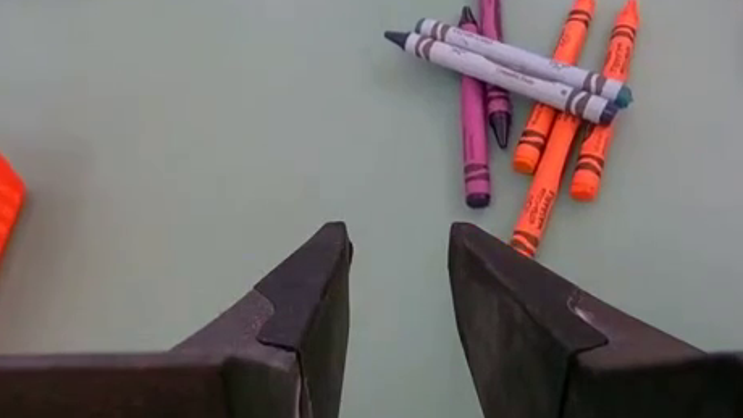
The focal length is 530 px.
The gripper needs to line up with the orange crayon seen at (x=577, y=25); what side-to-side move does that take? Answer in cm. Answer in a sentence. Answer: Lining my fingers up with the orange crayon seen at (x=577, y=25) takes a sideways move of 7.8 centimetres right.
How far forward until the jaws are level with the orange crayon seen at (x=577, y=25)? Answer in cm. Answer in a sentence. Answer: The approach depth from the fingertips to the orange crayon seen at (x=577, y=25) is about 11.2 centimetres.
